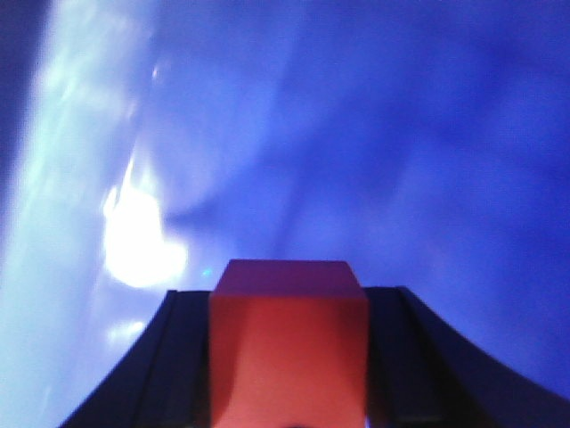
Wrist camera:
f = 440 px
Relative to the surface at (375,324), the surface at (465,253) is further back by 8.4 centimeters.
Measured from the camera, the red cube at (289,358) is 9.2 centimeters away.
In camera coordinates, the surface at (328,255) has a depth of 17.9 centimeters.
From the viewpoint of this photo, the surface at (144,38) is 16.5 centimeters away.
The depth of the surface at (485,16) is 17.0 centimeters.
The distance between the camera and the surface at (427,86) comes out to 17.3 centimeters.
